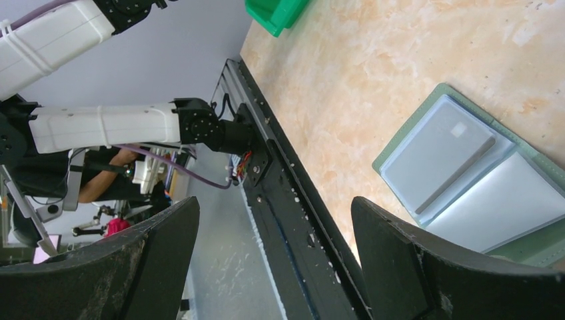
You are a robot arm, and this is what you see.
What direction, left or right, puts the gripper in line with the green cover at (538, 249)?

right

